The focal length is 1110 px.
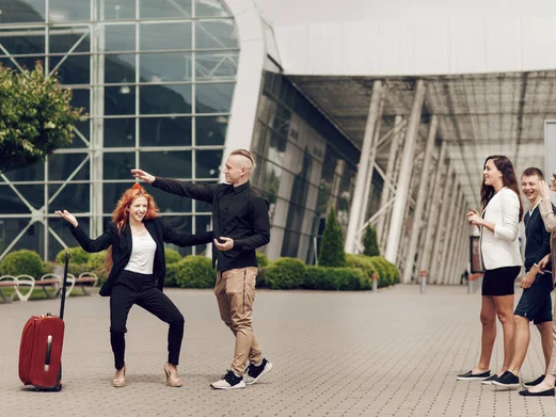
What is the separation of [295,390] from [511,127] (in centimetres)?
4058

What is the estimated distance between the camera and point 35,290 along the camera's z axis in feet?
96.7

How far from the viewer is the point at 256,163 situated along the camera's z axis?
117 feet

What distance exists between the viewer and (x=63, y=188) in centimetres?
3597

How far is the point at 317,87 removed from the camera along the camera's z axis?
125ft

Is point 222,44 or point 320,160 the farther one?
point 320,160

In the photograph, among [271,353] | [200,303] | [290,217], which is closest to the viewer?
[271,353]

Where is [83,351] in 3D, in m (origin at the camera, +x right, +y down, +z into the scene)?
(-2.20, 1.62, 12.59)

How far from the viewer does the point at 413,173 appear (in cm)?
5389

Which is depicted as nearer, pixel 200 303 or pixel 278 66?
pixel 200 303

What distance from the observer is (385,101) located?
4120 centimetres

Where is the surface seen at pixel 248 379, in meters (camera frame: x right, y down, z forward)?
(-0.26, 1.47, 9.50)

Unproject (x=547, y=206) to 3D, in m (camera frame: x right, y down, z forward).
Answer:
(2.12, -0.02, 8.65)

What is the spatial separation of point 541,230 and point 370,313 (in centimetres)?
1199

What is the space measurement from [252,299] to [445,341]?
216 inches

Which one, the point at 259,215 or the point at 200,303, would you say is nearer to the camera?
the point at 259,215

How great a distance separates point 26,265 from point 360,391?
23.3 m

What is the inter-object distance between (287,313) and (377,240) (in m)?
19.5

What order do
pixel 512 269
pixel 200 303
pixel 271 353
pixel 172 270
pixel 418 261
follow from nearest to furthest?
1. pixel 512 269
2. pixel 271 353
3. pixel 200 303
4. pixel 172 270
5. pixel 418 261

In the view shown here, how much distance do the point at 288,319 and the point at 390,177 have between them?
23949 millimetres

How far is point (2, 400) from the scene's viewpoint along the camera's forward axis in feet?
28.1

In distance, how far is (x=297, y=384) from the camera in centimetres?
955

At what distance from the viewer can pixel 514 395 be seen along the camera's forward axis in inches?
347
